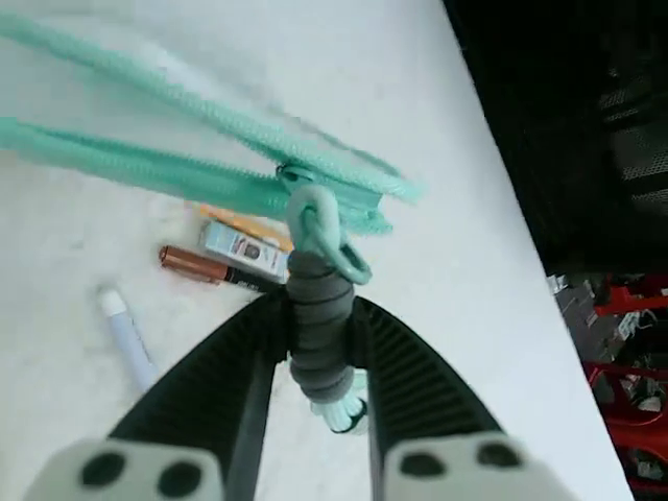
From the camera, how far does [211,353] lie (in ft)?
0.357

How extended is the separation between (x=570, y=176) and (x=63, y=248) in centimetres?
54.7

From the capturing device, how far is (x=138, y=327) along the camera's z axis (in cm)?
28.0

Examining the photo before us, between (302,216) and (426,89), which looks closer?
(302,216)

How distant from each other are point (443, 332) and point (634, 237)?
0.292 metres

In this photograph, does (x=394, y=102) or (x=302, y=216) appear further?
(x=394, y=102)

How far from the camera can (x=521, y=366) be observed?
458 millimetres

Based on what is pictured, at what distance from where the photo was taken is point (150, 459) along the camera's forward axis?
76 millimetres

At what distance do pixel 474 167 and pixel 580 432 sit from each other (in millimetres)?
294

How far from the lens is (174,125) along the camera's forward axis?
0.318 metres

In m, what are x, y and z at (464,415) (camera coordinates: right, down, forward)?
(0.023, 0.031, 0.090)

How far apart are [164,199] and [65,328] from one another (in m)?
0.095

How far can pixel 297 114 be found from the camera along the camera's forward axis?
0.376 m

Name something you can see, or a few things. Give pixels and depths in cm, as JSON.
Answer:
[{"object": "white marker", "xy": [125, 336], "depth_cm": 27.5}, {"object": "orange pen", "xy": [242, 222], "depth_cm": 33.0}, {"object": "zip", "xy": [313, 192], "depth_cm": 13.0}, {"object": "brown pen", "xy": [209, 268], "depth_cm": 30.0}]

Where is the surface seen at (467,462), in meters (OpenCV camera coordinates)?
(0.020, 0.034, 0.077)

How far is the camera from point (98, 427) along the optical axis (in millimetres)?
259

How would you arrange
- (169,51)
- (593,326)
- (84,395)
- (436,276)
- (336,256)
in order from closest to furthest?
(336,256), (84,395), (169,51), (436,276), (593,326)

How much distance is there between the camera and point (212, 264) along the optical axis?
303 millimetres
